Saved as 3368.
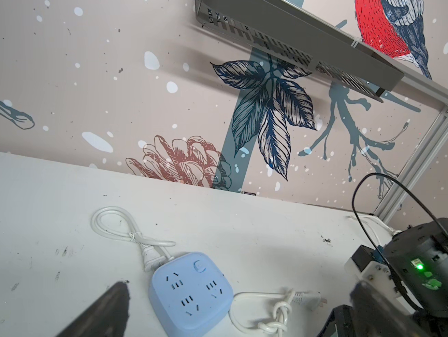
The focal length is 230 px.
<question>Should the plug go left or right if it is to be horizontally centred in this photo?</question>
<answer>Left.</answer>
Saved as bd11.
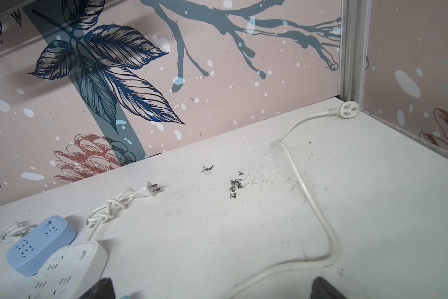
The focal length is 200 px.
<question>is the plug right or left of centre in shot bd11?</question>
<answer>Left.</answer>
